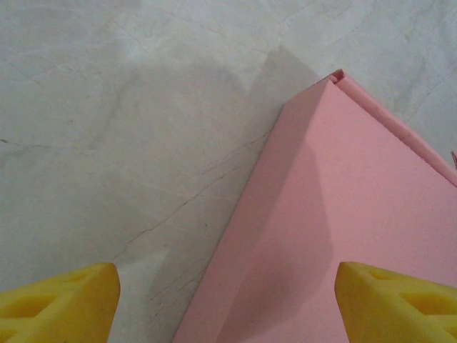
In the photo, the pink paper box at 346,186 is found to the right of the gripper.
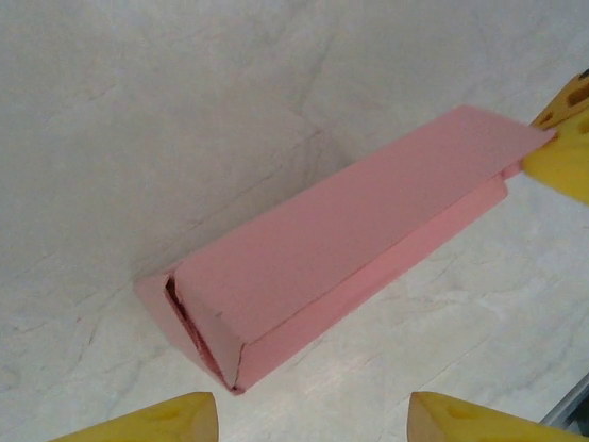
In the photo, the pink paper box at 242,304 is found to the left of the gripper.
